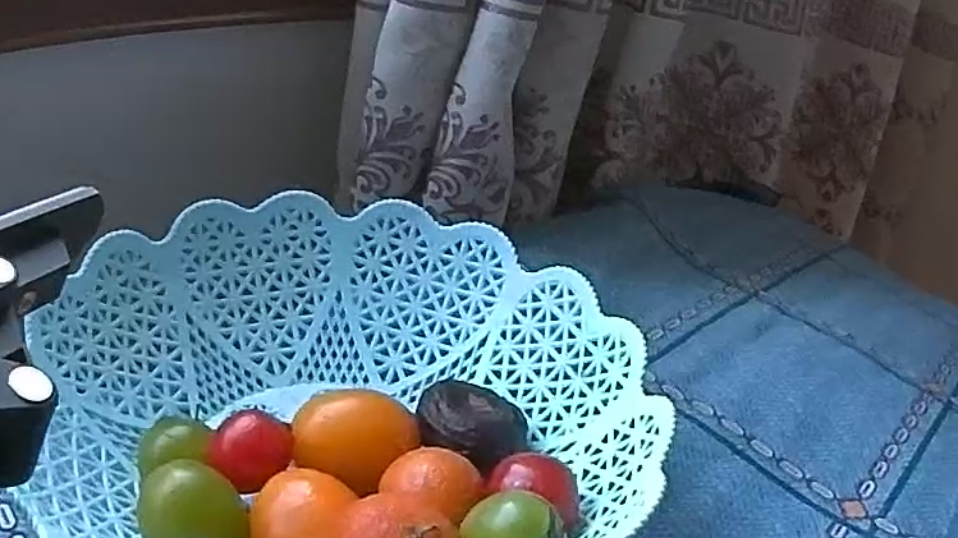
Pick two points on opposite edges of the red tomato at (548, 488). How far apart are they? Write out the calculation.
Real size ≈ 2.7 cm
Endpoints: (497, 464), (578, 503)
Size in pixels = sqrt((578 - 497)^2 + (503 - 464)^2) = 90 px
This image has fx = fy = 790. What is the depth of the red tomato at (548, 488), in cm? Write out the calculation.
Distance = focal length * real size / size in pixels = 790 * 2.7 / 90 = 23.7 cm
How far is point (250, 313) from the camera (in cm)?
30.1
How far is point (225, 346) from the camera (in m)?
0.292
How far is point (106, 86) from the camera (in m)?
0.313
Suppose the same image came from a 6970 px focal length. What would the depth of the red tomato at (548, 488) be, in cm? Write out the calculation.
Distance = focal length * real size / size in pixels = 6970 * 2.7 / 90 = 209.1 cm
